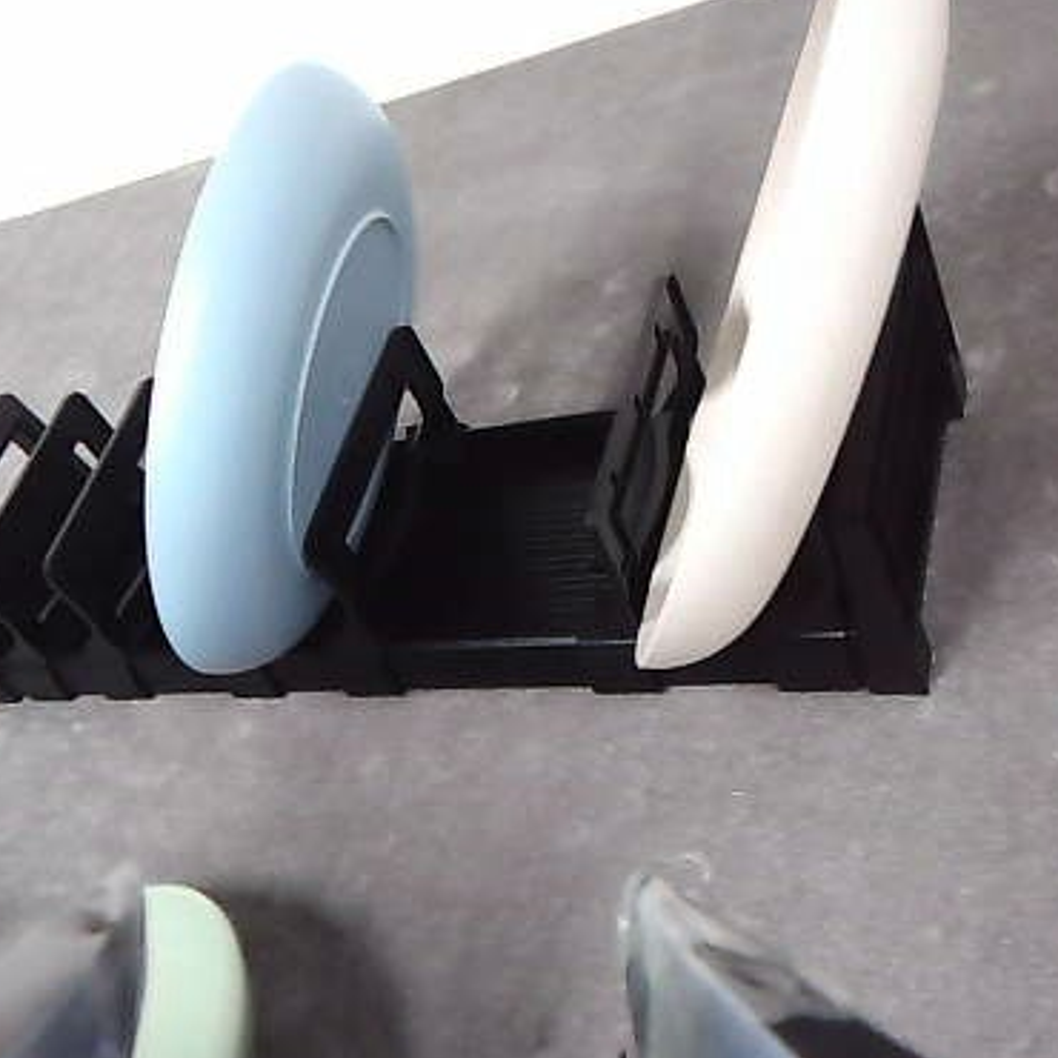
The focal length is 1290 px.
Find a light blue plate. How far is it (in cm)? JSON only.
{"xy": [278, 398], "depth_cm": 36.1}
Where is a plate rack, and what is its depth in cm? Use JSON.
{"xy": [521, 573], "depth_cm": 46.0}
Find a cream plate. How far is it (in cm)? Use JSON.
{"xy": [796, 310], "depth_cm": 25.5}
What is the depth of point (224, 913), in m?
0.445
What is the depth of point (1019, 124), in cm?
47.5
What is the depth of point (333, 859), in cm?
43.5
